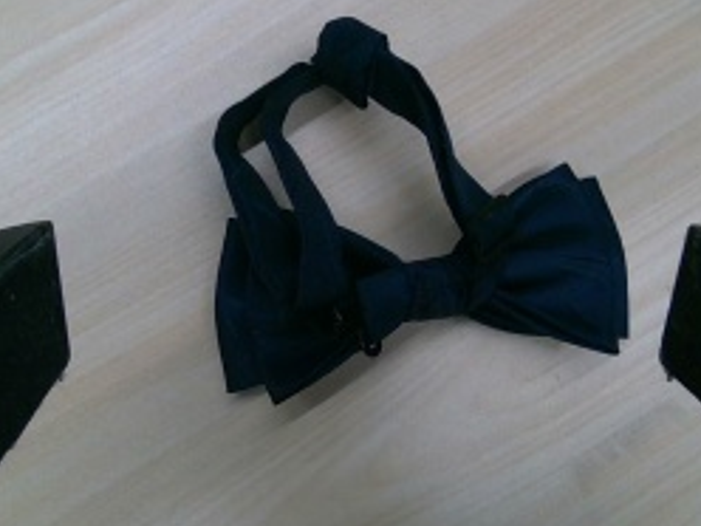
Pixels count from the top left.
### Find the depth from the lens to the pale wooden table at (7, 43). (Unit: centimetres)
About 17.6 centimetres

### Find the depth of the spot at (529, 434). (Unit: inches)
About 7.0 inches

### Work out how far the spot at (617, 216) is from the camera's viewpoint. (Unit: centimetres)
About 18.8 centimetres

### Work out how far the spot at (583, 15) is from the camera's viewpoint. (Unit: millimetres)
About 194 millimetres

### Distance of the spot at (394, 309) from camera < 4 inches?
Nope

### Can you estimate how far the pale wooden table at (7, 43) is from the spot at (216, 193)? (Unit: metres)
About 0.078 metres

